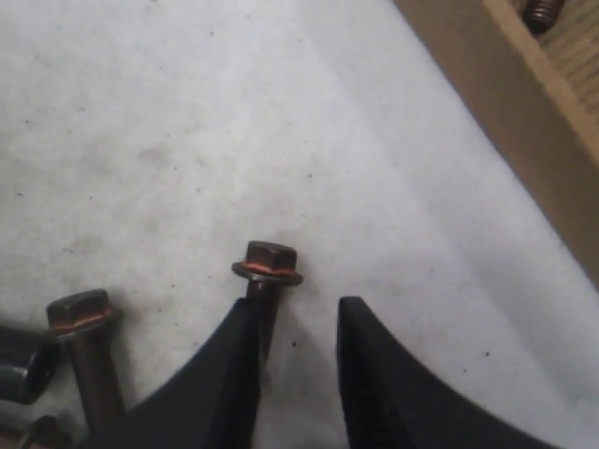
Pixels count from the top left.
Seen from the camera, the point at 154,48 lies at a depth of 0.140 m.
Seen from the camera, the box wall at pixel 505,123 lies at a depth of 0.129 m.
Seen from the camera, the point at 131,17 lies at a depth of 0.140 m.
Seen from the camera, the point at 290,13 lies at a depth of 0.143 m.
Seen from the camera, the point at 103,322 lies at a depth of 0.122 m.
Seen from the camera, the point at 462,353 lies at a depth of 0.141 m.
